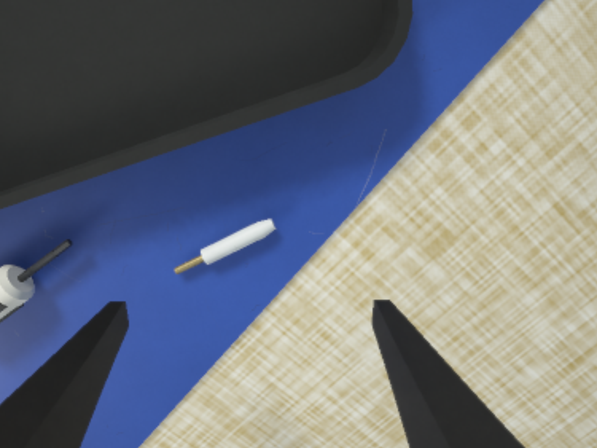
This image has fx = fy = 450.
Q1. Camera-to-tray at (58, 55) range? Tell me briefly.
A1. The tray at (58, 55) is at a depth of 7.8 inches.

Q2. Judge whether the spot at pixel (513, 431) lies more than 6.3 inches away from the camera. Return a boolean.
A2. True

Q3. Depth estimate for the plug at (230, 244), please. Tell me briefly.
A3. The scene depth at the plug at (230, 244) is 9.0 inches.

